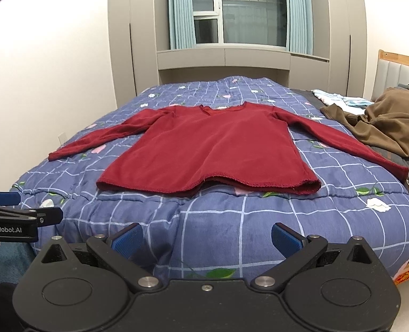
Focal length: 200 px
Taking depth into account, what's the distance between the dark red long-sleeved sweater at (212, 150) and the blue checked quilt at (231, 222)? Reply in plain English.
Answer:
The dark red long-sleeved sweater at (212, 150) and the blue checked quilt at (231, 222) sit about 0.163 metres from each other.
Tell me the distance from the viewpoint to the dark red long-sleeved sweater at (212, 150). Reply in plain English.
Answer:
The distance from the camera to the dark red long-sleeved sweater at (212, 150) is 0.358 metres.
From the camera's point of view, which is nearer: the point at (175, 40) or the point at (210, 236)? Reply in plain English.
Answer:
The nearer to the camera, of the point at (175, 40) and the point at (210, 236), is the point at (210, 236).
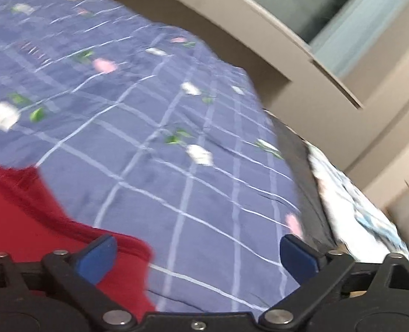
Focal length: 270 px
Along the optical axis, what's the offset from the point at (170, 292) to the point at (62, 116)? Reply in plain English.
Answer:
In this image, the point at (62, 116) is behind the point at (170, 292) by roughly 0.078 metres.
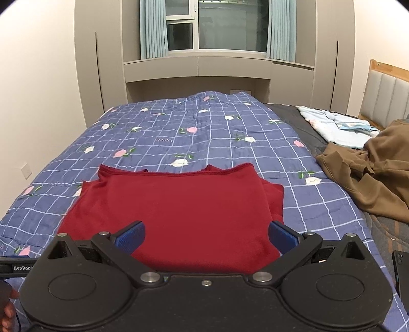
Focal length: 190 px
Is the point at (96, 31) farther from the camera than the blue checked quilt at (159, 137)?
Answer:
yes
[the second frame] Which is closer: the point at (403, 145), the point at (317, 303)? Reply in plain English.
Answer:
The nearer to the camera, of the point at (403, 145) and the point at (317, 303), is the point at (317, 303).
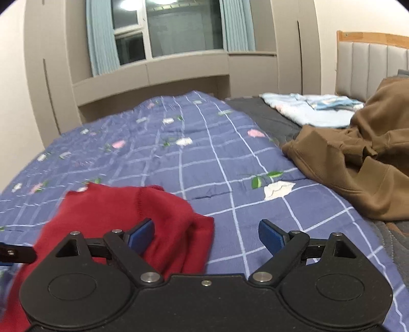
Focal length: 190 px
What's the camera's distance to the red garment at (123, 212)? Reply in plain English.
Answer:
The distance between the lens and the red garment at (123, 212) is 0.191 metres.
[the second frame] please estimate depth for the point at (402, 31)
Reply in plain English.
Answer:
The scene depth at the point at (402, 31) is 1.425 metres.
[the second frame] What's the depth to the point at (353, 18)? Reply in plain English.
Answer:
Seen from the camera, the point at (353, 18) lies at a depth of 1.615 metres.
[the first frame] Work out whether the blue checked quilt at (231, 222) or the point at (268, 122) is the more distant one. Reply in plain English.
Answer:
Between the blue checked quilt at (231, 222) and the point at (268, 122), the one lying at greater depth is the point at (268, 122).
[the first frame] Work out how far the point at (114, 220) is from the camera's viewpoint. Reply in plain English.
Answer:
The distance from the camera to the point at (114, 220) is 0.262 metres.
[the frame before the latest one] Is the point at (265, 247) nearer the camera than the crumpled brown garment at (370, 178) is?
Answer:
yes
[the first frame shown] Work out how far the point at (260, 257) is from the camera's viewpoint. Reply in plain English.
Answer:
The camera sees the point at (260, 257) at a depth of 0.188 metres.
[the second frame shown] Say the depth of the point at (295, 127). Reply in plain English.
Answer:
Measured from the camera, the point at (295, 127) is 1.641 metres away.
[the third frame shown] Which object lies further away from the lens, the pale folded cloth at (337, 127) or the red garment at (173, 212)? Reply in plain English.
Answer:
Between the pale folded cloth at (337, 127) and the red garment at (173, 212), the greater distance from the camera belongs to the pale folded cloth.
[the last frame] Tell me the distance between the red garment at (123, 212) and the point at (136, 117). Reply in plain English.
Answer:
The vector from the red garment at (123, 212) to the point at (136, 117) has a length of 0.767 metres.
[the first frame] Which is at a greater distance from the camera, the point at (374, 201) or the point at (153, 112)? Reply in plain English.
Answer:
Comparing the point at (374, 201) with the point at (153, 112), the object at greater depth is the point at (153, 112).
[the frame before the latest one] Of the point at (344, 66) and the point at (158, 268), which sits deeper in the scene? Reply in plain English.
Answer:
Between the point at (158, 268) and the point at (344, 66), the one that lies farther from the camera is the point at (344, 66).
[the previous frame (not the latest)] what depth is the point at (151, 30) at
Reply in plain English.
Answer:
The camera is separated from the point at (151, 30) by 1.610 metres.
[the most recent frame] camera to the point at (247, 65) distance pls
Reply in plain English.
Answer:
The point at (247, 65) lies at roughly 1.458 metres from the camera.
